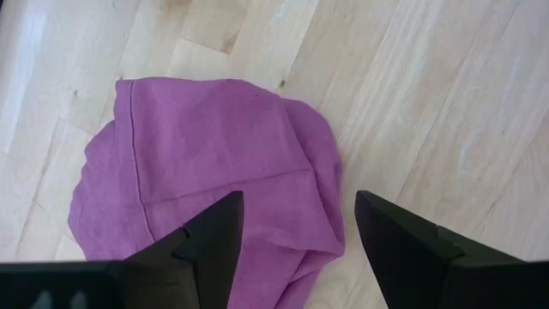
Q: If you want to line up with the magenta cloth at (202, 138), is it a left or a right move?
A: left
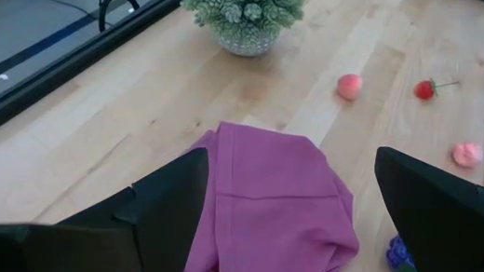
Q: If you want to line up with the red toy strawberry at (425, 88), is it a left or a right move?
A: right
